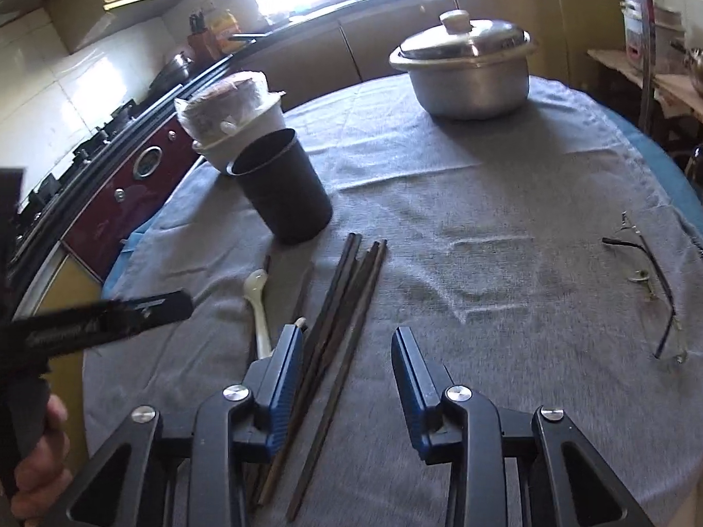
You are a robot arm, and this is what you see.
How much jaw opening does the black cup require? Roughly is fine.
Answer: 7 centimetres
Estimate the true distance between the black cup at (273, 171) and the metal pot at (468, 69). Roughly is fine.
Answer: 27 centimetres
between the metal pot at (468, 69) and the dark chopstick at (359, 320) which is further from camera
Answer: The metal pot
